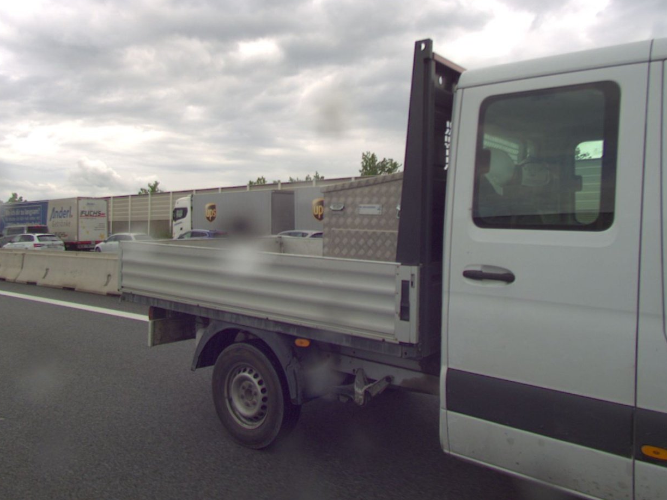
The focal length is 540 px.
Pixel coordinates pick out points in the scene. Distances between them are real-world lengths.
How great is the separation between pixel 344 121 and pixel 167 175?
167cm

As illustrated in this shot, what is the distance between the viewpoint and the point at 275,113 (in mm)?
3628

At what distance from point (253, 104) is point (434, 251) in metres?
1.63

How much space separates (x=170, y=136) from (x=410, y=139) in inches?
77.7

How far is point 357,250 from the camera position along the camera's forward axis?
10.1ft

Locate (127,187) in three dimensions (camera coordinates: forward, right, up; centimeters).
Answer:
(435, -170, 50)

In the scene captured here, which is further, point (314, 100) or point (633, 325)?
point (314, 100)

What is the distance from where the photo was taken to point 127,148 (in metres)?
4.25

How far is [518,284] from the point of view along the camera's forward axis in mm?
2667

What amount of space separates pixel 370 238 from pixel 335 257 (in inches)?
13.7

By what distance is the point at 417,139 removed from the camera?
4.55 m

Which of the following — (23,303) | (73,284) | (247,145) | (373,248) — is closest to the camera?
(373,248)

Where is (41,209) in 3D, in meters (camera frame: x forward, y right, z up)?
(41.23, -23.18, 3.12)

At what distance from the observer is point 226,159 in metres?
3.76

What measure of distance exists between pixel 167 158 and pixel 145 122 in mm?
448

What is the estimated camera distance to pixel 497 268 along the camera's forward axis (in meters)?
2.70

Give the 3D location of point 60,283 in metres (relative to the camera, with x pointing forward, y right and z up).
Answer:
(12.85, -6.68, -0.81)

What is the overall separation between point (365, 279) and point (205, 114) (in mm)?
1812

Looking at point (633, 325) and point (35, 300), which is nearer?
point (633, 325)

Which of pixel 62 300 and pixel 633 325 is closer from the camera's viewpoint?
pixel 633 325

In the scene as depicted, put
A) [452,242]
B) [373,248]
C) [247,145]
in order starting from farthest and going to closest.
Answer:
[247,145], [373,248], [452,242]

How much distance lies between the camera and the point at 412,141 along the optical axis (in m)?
4.61

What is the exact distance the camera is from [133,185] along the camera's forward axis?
168 inches
